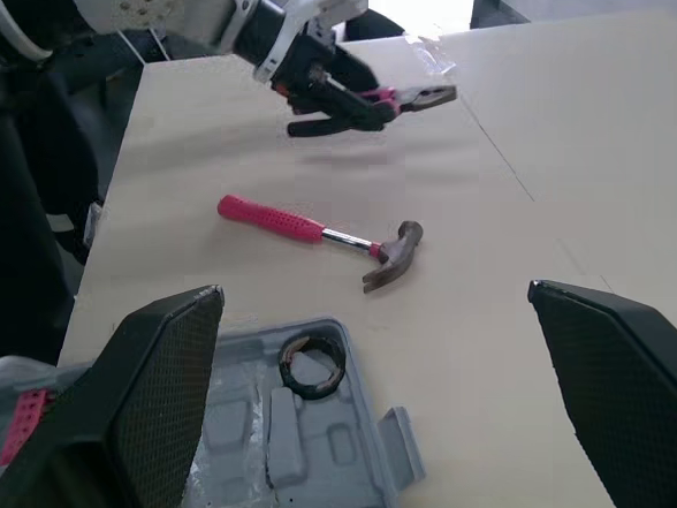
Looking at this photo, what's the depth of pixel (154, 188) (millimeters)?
Its depth is about 450 millimeters.
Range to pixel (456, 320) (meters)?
Close to 0.329 meters.
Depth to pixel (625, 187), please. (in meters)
That's 0.429 meters.
